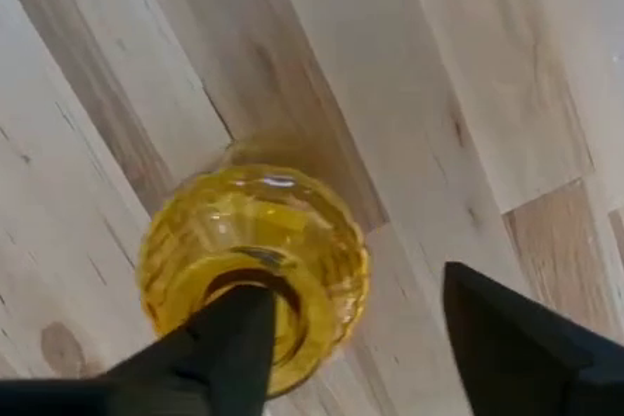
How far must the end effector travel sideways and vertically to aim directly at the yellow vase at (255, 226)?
left: 2.5cm, up: 1.5cm
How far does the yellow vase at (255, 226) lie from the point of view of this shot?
10.3cm
